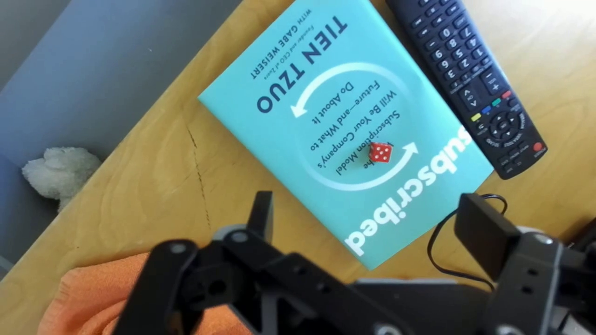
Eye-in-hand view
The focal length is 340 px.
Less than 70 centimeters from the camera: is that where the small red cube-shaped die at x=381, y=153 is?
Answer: yes
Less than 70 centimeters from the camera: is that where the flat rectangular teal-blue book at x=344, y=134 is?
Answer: yes
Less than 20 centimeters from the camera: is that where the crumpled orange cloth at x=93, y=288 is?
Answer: no
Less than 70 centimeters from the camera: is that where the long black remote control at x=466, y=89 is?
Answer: yes
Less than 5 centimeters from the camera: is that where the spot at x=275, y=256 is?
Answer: no
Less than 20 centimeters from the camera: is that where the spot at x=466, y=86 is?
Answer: no
